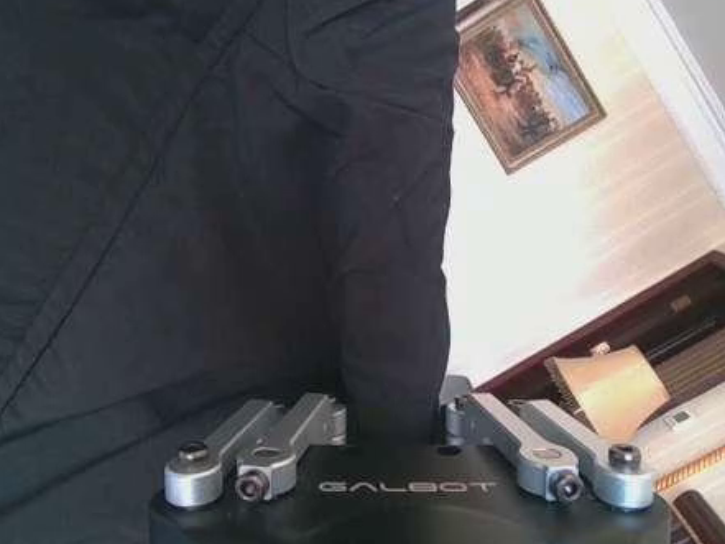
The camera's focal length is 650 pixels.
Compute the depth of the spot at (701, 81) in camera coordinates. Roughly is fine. 340cm
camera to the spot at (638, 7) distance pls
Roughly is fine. 337cm
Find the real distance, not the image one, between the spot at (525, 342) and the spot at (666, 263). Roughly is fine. 91cm
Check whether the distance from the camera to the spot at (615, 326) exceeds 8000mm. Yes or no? no
